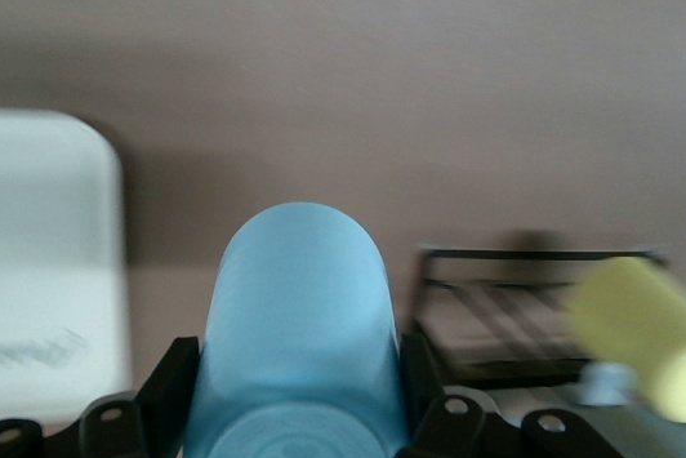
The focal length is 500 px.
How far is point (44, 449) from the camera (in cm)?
10.7
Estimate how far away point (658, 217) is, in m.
0.451
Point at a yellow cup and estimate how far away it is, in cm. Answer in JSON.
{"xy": [632, 316], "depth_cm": 31.7}
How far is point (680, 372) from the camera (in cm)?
28.6
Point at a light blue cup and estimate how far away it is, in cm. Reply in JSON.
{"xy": [297, 385], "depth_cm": 11.9}
